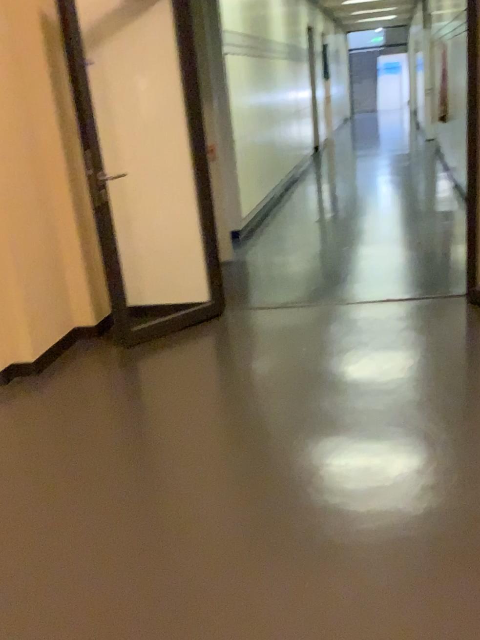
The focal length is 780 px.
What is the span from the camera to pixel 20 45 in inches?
181

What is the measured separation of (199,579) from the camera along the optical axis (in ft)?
8.19

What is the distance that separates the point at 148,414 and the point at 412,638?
6.69 ft

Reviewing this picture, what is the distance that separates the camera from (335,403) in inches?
147

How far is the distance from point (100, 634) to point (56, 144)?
3336 millimetres

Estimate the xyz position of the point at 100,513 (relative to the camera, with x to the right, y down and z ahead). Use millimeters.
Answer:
(-533, 744, 2982)

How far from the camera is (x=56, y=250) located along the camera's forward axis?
16.6 feet

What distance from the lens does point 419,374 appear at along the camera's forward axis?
3980 mm

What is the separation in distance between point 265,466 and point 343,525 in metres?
0.57

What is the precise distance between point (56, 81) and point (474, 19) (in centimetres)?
250

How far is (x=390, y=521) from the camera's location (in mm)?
2701

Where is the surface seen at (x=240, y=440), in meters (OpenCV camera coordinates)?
(0.00, 0.54, 3.47)

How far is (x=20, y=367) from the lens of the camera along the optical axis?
4.68 meters

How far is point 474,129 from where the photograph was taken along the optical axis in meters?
4.84

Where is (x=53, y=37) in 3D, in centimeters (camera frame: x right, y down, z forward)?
(-111, -168, 482)

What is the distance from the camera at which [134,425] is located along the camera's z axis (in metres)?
3.77

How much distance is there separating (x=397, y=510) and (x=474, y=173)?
2818 mm
